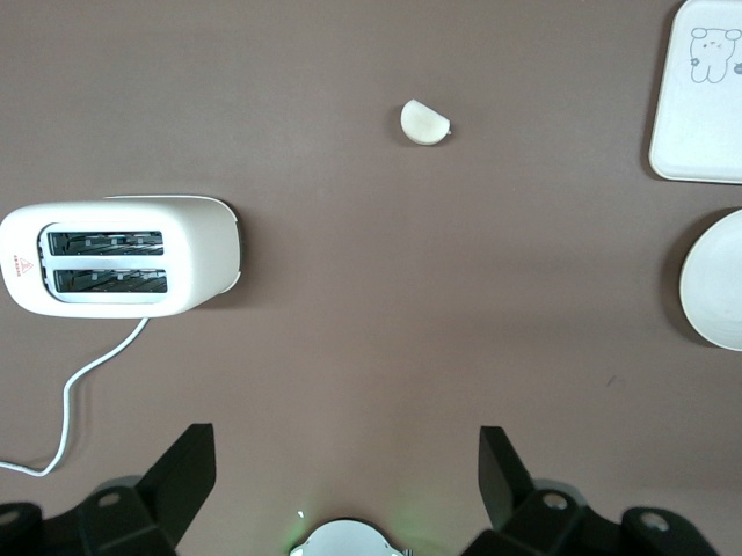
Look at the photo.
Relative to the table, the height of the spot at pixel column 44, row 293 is 158 mm.
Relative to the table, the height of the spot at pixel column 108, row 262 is 142 mm.
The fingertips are 477 mm off the table.
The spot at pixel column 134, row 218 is 162 mm above the table.
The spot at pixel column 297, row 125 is 0 mm above the table.
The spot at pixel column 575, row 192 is 0 mm above the table.
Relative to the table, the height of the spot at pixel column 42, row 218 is 158 mm.
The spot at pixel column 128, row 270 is 136 mm above the table.
